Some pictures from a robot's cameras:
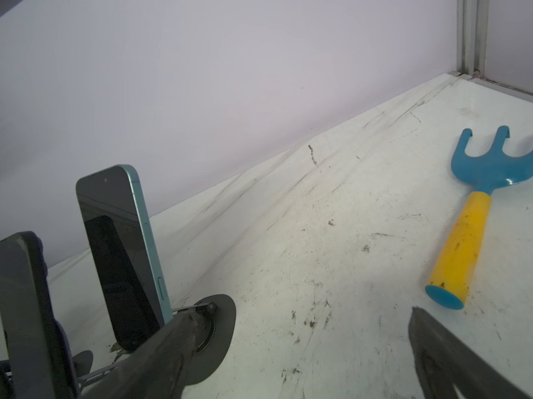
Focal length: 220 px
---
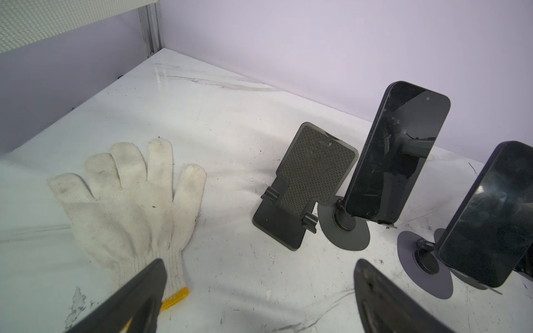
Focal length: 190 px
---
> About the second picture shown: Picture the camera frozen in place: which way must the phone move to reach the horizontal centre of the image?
left
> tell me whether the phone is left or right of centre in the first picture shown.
left
